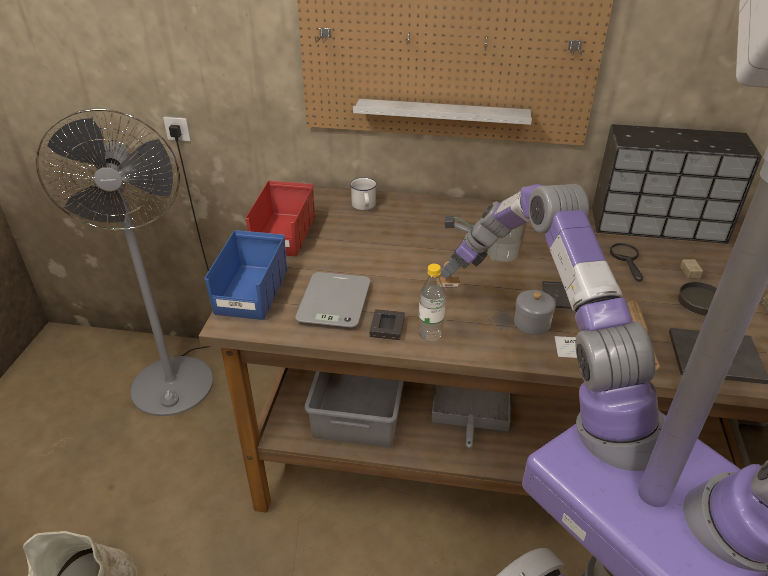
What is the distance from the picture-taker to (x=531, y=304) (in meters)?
1.68

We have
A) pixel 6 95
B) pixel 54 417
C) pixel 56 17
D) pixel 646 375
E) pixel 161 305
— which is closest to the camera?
pixel 646 375

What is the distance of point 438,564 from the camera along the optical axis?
2.08 m

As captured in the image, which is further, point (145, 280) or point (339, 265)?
point (145, 280)

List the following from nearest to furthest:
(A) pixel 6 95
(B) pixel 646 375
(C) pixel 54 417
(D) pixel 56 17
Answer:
(B) pixel 646 375
(D) pixel 56 17
(A) pixel 6 95
(C) pixel 54 417

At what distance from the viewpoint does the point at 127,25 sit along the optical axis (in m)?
2.09

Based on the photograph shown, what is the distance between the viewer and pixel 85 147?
78.13 inches

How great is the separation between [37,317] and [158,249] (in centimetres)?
75.2

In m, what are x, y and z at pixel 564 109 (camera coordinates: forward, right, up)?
(2.011, 0.553, 0.547)

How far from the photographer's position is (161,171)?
2.08m

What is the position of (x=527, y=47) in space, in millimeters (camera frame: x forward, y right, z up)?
(1917, 419, 703)

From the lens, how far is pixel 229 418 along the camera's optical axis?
254.8 cm

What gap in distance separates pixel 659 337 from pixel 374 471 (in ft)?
2.99

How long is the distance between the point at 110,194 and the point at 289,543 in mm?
1251

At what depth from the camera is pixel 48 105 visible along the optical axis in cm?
231.1

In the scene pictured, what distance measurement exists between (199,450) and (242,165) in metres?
1.06

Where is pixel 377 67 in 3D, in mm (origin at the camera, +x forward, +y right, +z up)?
(2022, -20, 680)

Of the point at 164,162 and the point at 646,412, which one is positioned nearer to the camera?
the point at 646,412

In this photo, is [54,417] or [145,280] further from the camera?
[54,417]

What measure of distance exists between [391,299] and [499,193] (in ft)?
2.19

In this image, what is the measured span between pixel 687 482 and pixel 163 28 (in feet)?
6.33

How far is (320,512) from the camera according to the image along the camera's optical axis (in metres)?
2.22

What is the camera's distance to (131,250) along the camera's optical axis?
2255 mm
